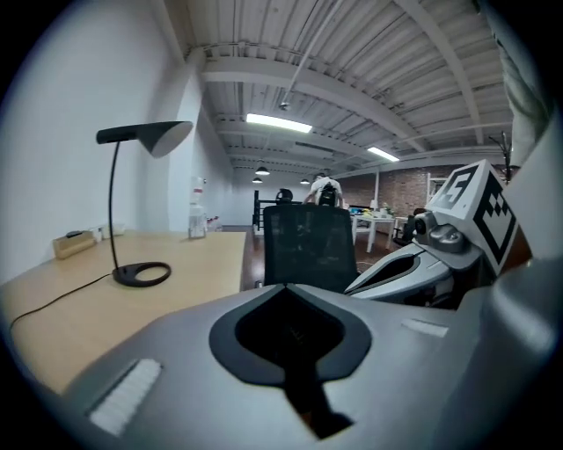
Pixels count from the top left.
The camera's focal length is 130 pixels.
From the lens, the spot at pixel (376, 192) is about four hundred forty-seven centimetres away.
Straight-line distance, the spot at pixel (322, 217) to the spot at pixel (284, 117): three hundred twenty-three centimetres.
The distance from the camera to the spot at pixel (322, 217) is sixty-eight centimetres.
